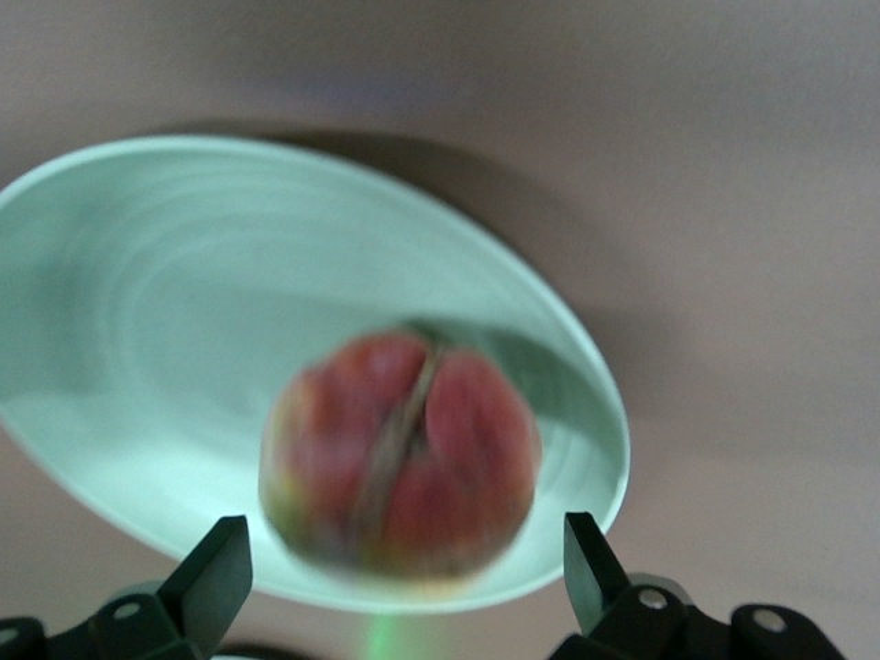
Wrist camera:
Operator: Can you confirm whether the pale green plate at column 179, row 271 is to the right of the gripper?
Robot: no
Operator: Toward the pale green plate at column 179, row 271: must the red fruit at column 402, row 446 shift left or right in the frame?
Robot: left
